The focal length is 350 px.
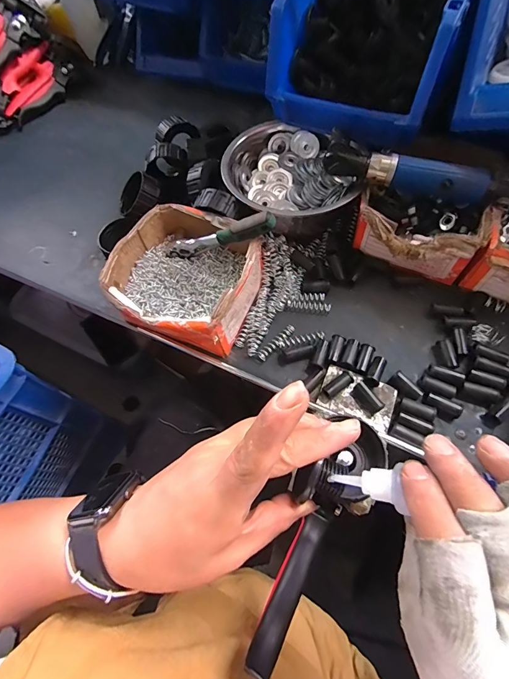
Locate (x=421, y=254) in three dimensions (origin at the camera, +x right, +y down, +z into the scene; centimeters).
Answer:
(18.8, -9.6, 39.1)

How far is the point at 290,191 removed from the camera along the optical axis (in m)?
0.458

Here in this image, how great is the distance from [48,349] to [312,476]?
1182 mm

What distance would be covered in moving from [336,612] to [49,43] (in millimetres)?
1026

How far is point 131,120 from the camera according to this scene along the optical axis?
0.602 metres

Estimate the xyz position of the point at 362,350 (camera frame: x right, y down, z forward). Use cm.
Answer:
(11.9, 1.1, 38.9)

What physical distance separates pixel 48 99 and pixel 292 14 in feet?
1.728

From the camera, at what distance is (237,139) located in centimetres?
45.6

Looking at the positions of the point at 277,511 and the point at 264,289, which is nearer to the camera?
the point at 277,511

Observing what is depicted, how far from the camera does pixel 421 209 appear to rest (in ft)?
1.463

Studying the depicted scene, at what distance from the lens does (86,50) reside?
68.1cm

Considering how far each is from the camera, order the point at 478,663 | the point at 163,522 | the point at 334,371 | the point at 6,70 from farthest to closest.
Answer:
the point at 6,70, the point at 334,371, the point at 163,522, the point at 478,663

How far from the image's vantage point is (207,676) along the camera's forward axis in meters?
0.244

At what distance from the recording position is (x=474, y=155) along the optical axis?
1.406 ft

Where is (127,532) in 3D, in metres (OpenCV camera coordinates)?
(-0.072, 0.109, 0.199)

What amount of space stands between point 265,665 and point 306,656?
186 mm

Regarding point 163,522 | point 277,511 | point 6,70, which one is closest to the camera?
point 163,522

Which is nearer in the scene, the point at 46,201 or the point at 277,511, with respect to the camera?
the point at 277,511

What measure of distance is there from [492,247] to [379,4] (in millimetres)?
328

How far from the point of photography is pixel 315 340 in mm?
399

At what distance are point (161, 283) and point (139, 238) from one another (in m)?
0.060

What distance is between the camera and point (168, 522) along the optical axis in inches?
7.21

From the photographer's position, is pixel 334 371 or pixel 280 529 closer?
pixel 280 529
